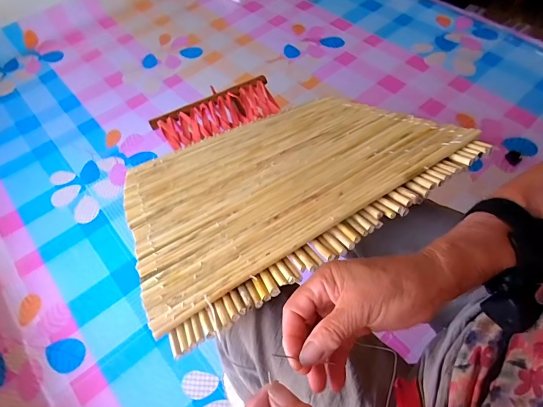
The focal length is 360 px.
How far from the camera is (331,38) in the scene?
123.4cm

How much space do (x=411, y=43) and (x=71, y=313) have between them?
1262mm

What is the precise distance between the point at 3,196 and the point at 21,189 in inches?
1.87

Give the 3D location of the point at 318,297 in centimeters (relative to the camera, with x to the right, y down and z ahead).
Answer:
(3.5, 7.0, 26.7)

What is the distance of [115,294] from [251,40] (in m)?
0.979

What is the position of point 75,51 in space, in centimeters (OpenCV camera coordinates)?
(-72.8, -56.4, 136.5)

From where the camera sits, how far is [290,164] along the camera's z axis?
1.807 ft

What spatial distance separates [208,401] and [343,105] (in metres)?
0.634

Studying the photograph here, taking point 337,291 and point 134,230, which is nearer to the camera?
point 337,291

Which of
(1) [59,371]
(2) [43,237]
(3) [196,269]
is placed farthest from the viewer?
(2) [43,237]

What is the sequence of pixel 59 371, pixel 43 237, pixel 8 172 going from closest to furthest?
1. pixel 59 371
2. pixel 43 237
3. pixel 8 172

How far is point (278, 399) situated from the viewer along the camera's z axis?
0.225m

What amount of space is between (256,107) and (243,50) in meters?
0.640

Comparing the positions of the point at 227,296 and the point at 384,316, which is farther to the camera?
the point at 227,296

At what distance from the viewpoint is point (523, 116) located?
3.255 ft

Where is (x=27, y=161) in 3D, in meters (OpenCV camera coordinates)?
(-0.705, -0.122, 1.066)

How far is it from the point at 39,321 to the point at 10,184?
43.5 centimetres

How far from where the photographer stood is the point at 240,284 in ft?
1.275

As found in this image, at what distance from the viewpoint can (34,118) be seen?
3.838ft

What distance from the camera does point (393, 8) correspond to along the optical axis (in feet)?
4.054

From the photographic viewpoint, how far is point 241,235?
0.444 meters

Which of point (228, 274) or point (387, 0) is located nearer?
point (228, 274)

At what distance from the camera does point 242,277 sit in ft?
1.279
